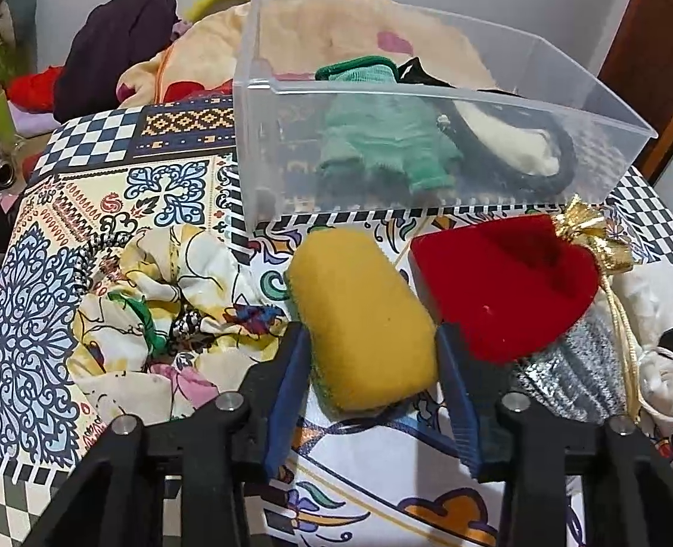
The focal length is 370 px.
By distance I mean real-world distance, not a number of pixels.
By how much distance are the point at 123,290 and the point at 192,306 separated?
2.8 cm

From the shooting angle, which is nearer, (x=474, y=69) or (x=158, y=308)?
(x=158, y=308)

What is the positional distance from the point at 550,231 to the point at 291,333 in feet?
0.354

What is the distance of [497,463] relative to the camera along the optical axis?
6.2cm

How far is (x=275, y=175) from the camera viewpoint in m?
0.152

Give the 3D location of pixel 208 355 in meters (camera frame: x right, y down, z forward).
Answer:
(-0.046, 0.030, 0.123)

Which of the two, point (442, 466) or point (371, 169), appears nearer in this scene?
point (442, 466)

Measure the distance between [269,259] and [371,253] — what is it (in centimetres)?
5.7

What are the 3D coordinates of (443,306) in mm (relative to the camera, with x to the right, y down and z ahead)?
(39, 12, 129)

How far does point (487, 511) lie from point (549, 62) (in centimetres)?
33.0

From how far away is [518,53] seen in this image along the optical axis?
0.846 feet

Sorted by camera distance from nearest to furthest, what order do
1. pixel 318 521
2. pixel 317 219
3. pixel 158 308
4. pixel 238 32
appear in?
pixel 318 521, pixel 158 308, pixel 317 219, pixel 238 32

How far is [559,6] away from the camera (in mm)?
1310

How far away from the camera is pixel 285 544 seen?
98 mm

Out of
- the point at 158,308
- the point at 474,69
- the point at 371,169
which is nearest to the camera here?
the point at 158,308

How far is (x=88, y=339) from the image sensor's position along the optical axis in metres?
0.107

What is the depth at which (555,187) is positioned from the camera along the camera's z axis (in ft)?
0.636

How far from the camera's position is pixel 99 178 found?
0.186m

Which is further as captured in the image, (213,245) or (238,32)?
(238,32)

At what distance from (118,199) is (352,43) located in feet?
0.661

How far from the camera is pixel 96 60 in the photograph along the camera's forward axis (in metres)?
0.532

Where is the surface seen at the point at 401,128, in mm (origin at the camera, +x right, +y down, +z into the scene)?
(26, -60, 141)

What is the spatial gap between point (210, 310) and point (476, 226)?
4.67 inches
